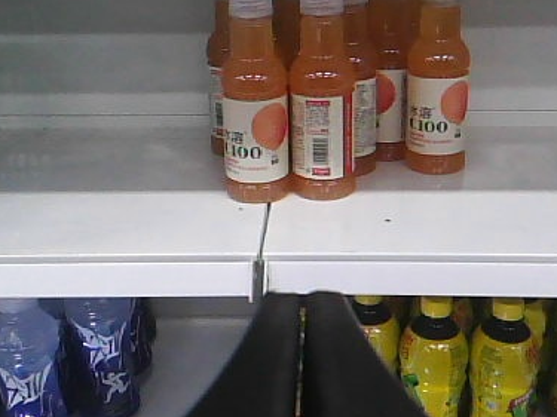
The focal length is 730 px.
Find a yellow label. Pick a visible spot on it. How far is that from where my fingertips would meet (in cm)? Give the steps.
Where the fingertips would meet: pixel (302, 346), depth ≈ 12.0 cm
Yellow label: pixel (501, 367), depth ≈ 71.3 cm
Forward = object depth - fingertip depth = 71.3 - 12.0 = 59.3 cm
Right of the fingertips ≈ 19.3 cm
Down from the fingertips ≈ 16.8 cm
Distance = √(forward² + right² + down²) = √(59.3² + 19.3² + 16.8²) = 64.6 cm
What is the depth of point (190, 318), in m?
1.052
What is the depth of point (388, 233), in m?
0.649
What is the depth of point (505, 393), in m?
0.719
